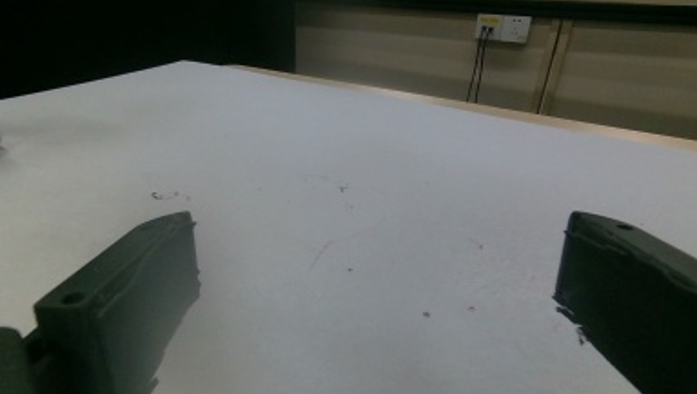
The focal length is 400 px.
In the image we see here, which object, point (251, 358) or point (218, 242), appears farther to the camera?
point (218, 242)

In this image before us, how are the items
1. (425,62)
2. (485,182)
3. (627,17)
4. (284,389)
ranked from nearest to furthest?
(284,389) < (485,182) < (627,17) < (425,62)

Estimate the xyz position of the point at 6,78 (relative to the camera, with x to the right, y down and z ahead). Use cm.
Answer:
(-61.4, -21.2, 69.3)

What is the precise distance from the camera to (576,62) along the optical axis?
4.250ft

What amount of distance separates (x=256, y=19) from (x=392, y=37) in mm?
538

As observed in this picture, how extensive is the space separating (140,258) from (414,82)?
5.193ft

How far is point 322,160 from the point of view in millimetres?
330

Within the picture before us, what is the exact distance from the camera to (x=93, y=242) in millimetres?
226

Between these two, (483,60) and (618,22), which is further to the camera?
(483,60)

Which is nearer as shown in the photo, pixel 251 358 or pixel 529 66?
pixel 251 358

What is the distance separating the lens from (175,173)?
30.6 cm

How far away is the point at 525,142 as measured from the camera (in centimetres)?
37.0

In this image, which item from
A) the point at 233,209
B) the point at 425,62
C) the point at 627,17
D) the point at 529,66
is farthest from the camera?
the point at 425,62

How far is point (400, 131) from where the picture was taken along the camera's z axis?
390 millimetres

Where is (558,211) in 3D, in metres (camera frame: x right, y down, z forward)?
(0.141, 0.010, 0.267)

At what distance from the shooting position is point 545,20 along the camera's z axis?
4.195 feet

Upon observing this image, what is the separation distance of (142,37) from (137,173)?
2.524 ft

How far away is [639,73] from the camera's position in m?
1.23

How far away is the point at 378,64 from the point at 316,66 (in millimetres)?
289

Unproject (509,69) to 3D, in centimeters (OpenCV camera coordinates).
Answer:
(56.1, -44.4, 139.1)

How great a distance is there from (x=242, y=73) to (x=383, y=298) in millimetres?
491

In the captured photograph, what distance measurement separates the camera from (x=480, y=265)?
0.21m

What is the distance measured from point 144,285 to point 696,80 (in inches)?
61.53
